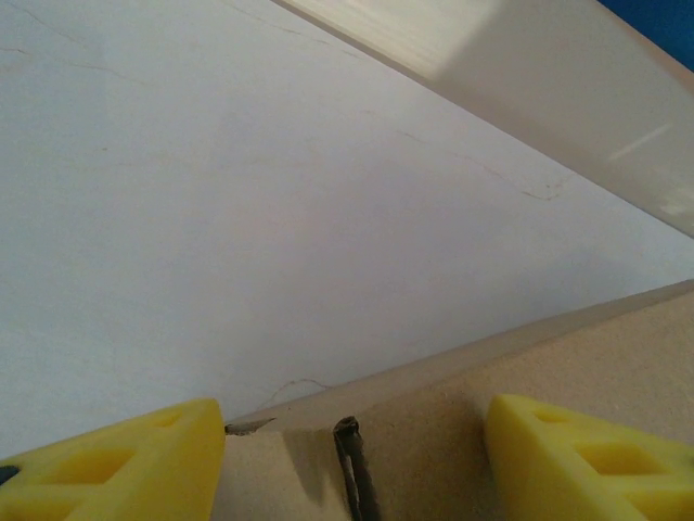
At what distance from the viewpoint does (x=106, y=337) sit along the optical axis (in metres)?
0.206

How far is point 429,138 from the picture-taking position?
0.373 m

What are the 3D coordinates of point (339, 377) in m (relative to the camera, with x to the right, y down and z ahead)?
(-0.005, 0.069, 0.253)

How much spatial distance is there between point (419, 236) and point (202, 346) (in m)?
0.176

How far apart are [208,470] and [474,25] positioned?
38.7cm

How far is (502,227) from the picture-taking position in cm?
37.3

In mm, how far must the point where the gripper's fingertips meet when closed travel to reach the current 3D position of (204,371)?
149

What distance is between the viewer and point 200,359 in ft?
0.725

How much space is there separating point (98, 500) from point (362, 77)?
0.363m

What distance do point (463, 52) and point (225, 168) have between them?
248 mm

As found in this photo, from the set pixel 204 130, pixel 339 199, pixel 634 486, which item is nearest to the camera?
pixel 634 486

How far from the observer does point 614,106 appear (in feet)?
1.351

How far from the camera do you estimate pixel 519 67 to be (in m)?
0.387

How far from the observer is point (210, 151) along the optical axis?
0.886ft

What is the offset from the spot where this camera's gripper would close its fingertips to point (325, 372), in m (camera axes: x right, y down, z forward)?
(-0.014, 0.031, 0.156)

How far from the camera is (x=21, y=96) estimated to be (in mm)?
230

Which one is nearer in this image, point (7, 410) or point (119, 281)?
point (7, 410)

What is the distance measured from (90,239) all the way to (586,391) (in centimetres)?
22.8

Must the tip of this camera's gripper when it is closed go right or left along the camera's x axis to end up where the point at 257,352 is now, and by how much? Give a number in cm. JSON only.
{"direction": "left", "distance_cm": 5.1}

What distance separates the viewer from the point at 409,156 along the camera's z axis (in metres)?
0.353

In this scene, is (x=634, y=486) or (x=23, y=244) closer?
(x=634, y=486)

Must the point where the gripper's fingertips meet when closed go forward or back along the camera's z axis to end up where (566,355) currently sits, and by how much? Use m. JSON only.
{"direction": "forward", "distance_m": 0.021}

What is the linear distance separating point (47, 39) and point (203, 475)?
0.922ft

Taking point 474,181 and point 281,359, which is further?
point 474,181

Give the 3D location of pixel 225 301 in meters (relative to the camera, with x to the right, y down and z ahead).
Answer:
(-0.069, 0.023, 0.239)

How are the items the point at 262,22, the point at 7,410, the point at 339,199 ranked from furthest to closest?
the point at 262,22 > the point at 339,199 > the point at 7,410

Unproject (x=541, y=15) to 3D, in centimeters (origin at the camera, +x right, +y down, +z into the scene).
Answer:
(15.8, -19.9, 34.4)
